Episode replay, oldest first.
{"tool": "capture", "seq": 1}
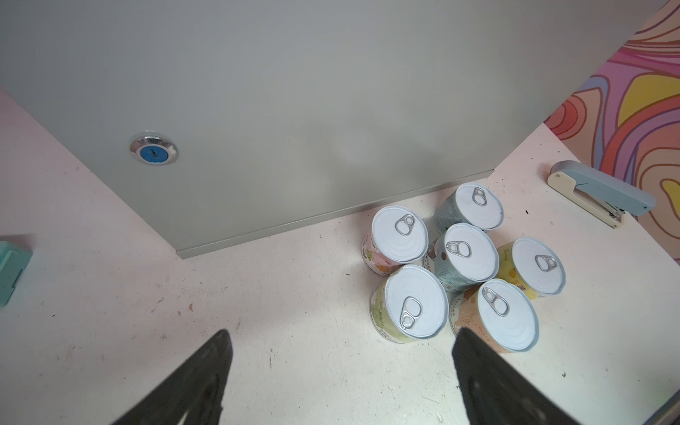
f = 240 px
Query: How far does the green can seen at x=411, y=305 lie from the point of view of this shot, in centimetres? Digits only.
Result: 26.1
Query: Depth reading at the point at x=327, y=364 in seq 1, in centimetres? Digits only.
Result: 27.3
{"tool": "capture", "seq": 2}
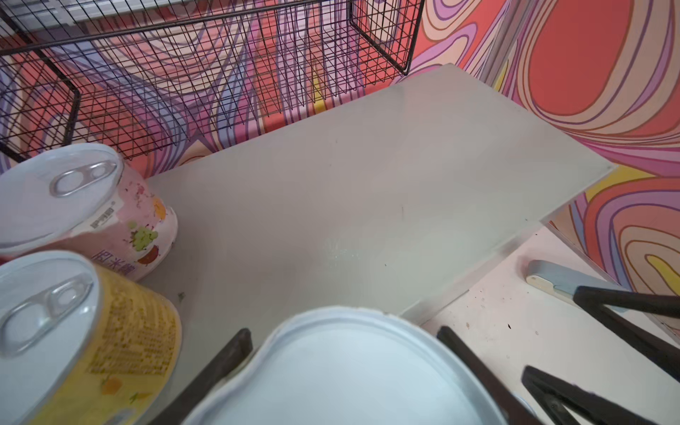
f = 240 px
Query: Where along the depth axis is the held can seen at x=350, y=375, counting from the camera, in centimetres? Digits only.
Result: 6.0
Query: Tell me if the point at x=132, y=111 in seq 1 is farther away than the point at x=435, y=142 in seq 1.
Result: no
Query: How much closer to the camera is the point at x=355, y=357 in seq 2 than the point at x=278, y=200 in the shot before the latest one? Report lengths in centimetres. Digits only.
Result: 21.3
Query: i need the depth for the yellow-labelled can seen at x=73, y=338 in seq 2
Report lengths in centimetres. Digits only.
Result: 9.5
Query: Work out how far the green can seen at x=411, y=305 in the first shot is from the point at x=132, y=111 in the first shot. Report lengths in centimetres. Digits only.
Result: 28.0
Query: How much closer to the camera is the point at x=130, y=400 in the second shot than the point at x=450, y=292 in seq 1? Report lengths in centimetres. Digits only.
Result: 22.0
